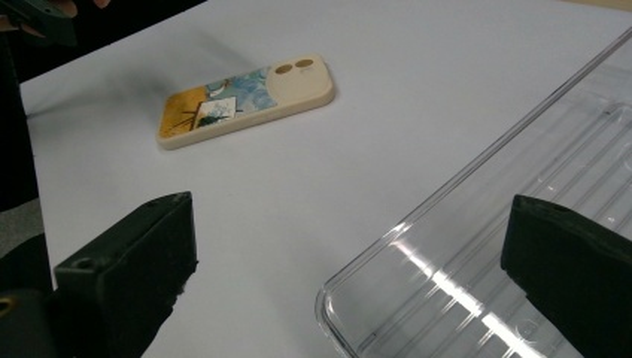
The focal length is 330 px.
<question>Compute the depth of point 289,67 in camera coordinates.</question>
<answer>Around 32.4 cm</answer>
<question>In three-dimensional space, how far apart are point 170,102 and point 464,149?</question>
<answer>Around 27.7 cm</answer>
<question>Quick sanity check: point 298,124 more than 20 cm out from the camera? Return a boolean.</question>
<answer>True</answer>
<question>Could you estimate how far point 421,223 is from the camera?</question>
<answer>Around 19.4 cm</answer>
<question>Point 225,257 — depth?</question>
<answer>Around 20.9 cm</answer>
